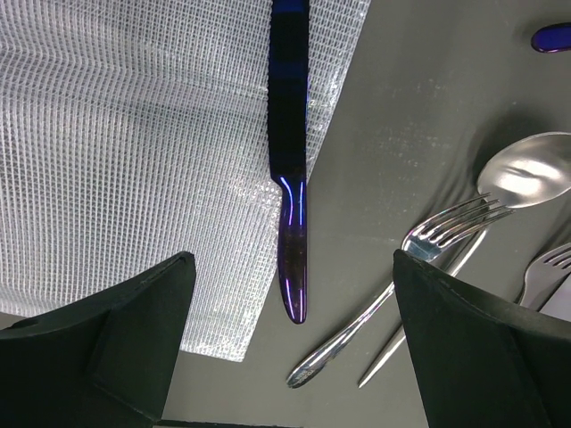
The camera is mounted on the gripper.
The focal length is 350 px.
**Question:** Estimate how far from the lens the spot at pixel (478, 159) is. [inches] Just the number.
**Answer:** 7.3

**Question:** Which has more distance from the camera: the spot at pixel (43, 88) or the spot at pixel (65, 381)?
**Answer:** spot at pixel (43, 88)

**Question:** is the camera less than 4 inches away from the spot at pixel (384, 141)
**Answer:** No.

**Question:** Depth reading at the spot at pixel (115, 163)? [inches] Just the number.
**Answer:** 7.0

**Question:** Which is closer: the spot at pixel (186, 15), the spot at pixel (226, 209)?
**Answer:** spot at pixel (186, 15)

